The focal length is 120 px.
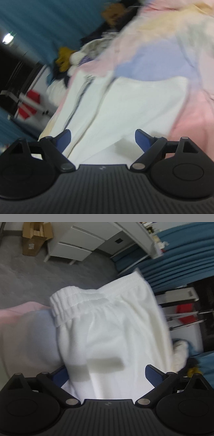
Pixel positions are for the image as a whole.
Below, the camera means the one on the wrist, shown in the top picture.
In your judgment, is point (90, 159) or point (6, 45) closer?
point (90, 159)

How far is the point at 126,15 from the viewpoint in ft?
2.707

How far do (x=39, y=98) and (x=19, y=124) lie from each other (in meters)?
0.536

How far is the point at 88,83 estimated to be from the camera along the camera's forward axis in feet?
1.591

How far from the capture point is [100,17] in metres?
1.330

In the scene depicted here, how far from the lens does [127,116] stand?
0.305 metres

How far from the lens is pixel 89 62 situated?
0.621m

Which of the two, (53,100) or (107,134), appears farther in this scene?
(53,100)

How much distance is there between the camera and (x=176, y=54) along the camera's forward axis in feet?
0.968

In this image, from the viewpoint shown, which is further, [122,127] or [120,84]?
[120,84]

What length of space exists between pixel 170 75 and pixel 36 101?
5.339ft

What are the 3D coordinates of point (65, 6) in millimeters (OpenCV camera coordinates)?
(-510, -1256, 1084)

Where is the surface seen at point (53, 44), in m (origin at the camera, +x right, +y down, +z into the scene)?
(-0.656, -0.772, 1.261)

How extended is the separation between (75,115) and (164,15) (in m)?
0.603

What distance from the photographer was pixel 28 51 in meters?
1.113

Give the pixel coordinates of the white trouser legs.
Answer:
[117, 107]

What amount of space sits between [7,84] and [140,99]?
1.971 metres

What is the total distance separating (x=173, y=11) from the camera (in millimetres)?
379
